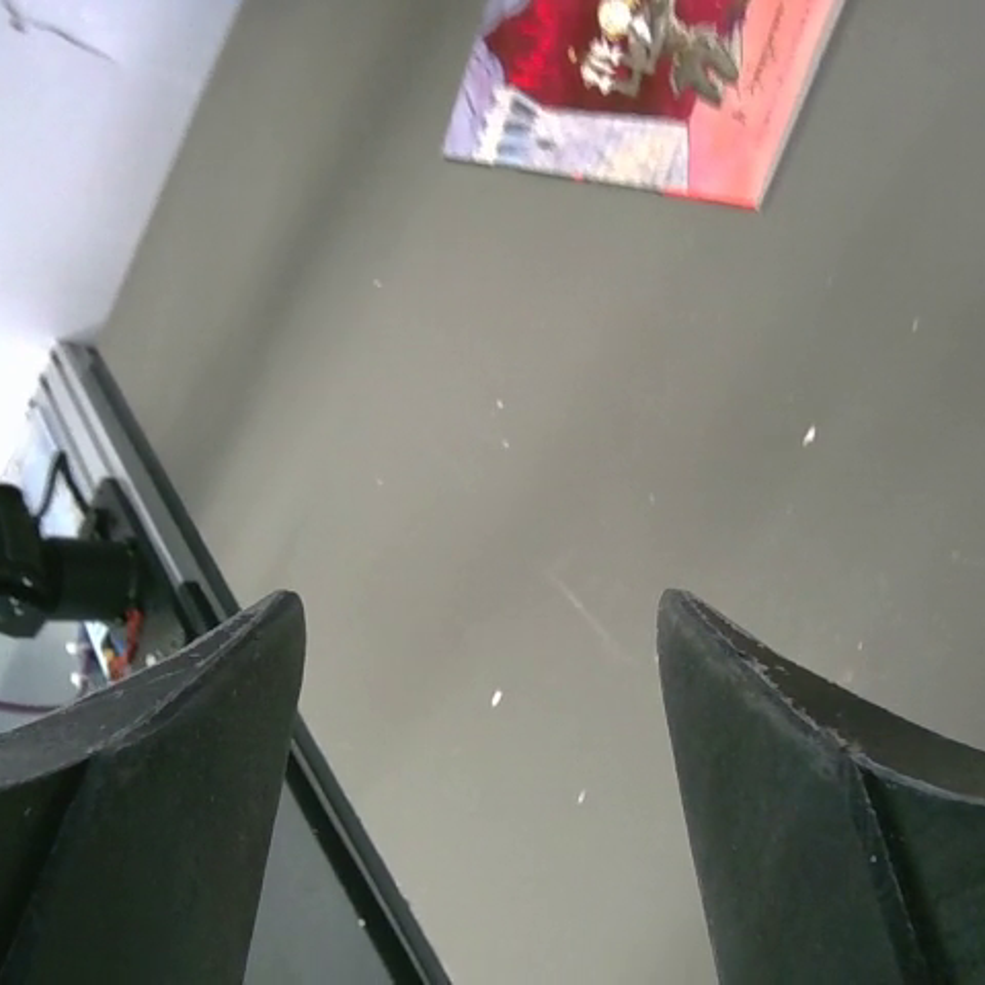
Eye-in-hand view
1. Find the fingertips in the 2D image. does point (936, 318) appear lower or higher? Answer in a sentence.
In the 2D image, point (936, 318) appears higher than the fingertips.
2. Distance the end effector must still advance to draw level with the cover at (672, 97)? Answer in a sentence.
Along the gripper's pointing direction, the cover at (672, 97) lies ahead of the fingertips by 27.8cm.
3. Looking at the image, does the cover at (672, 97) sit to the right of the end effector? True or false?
true
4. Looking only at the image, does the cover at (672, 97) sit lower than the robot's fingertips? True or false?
False.
